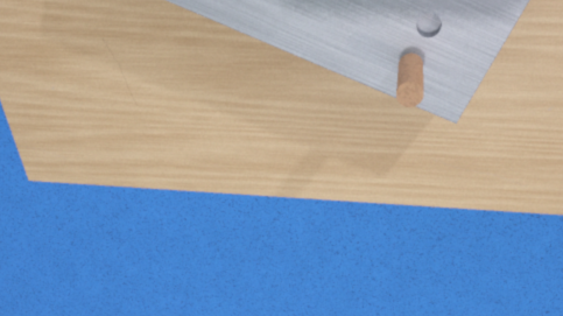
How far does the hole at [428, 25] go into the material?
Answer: 0.007m
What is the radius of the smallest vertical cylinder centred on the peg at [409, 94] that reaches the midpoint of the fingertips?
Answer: 0.025m
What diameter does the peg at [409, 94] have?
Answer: 0.012m
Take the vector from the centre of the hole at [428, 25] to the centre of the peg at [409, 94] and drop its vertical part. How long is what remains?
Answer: 0.021m
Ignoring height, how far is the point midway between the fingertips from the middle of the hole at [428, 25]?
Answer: 0.024m
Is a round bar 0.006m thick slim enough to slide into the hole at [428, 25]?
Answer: Yes
